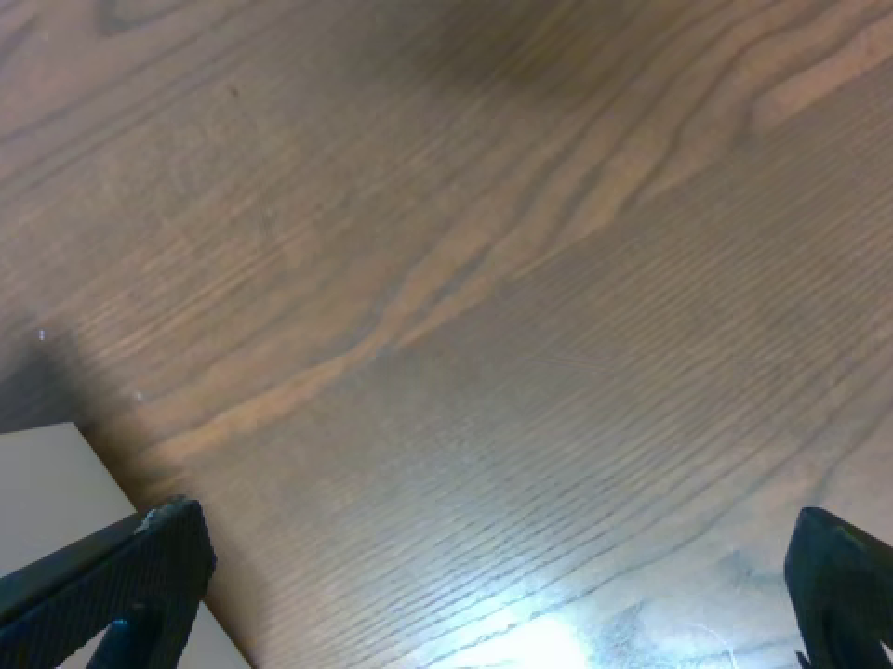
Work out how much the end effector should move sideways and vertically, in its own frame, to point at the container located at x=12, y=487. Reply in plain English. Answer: It's 9.2 inches to the left and 4.7 inches down in the gripper's frame.
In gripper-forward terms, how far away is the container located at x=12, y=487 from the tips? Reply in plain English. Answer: Close to 6.3 inches.
